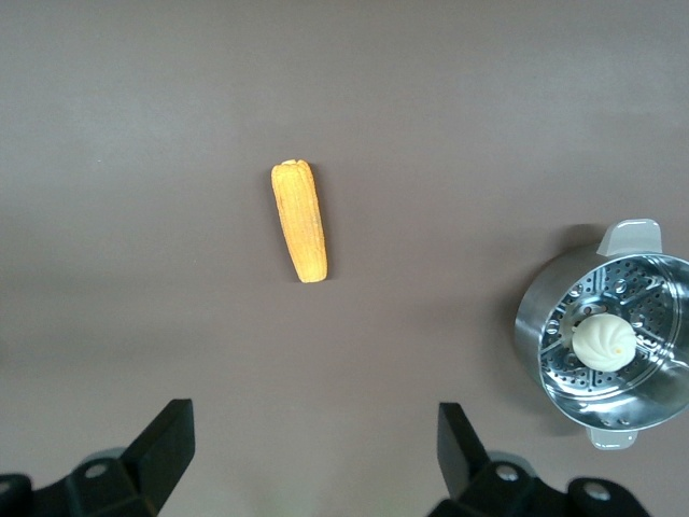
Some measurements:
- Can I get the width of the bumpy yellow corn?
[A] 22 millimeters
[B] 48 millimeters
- B
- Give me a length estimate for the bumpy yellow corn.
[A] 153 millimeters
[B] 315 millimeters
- A
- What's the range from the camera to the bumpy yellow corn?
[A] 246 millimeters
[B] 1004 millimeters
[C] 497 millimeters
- C
